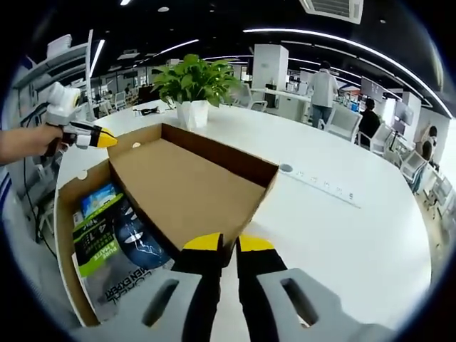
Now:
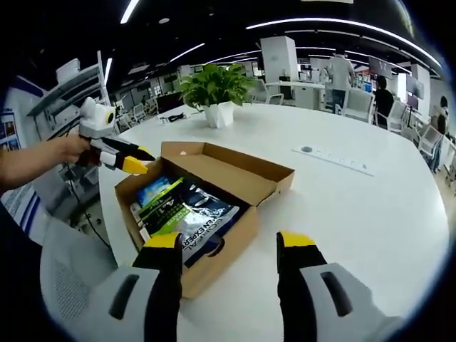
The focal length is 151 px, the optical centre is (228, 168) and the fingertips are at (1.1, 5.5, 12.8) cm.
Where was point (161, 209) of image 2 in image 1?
[91, 234]
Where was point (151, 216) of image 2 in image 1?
[81, 241]
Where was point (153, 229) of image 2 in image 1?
[81, 258]
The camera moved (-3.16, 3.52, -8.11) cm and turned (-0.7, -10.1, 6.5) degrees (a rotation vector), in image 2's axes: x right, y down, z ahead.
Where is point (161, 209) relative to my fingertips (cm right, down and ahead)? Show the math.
Same point in image 1: (91, 234)
Lens distortion: too large to triangulate
Estimated depth: about 23.5 cm
Right of the camera: about -11.7 cm
Down from the camera: about 7.0 cm
From the fingertips = (right, down, depth) - fingertips = (-11.7, 7.0, 23.5) - (1.1, 5.5, 12.8) = (-12.8, 1.5, 10.7) cm
Between the fingers? no
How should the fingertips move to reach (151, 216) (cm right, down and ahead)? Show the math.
Same point in image 1: (81, 241)
Lens distortion: too large to triangulate
Estimated depth: about 22.5 cm
Right of the camera: about -13.3 cm
Down from the camera: about 8.3 cm
From the fingertips = (right, down, depth) - fingertips = (-13.3, 8.3, 22.5) - (1.1, 5.5, 12.8) = (-14.4, 2.8, 9.7) cm
Between the fingers? no
